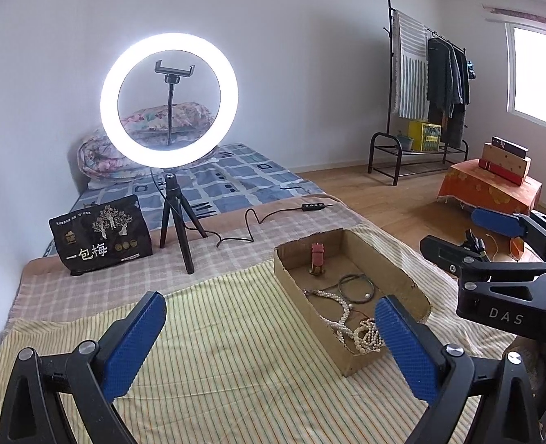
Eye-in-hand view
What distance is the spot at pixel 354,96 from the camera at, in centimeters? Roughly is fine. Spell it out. One hundred ninety-two centimetres.
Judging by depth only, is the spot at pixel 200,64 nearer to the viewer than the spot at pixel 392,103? Yes.
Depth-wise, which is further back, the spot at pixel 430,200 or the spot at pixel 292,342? The spot at pixel 430,200.
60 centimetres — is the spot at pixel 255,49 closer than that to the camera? No.
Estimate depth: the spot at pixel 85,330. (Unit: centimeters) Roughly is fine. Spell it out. Thirty-three centimetres.
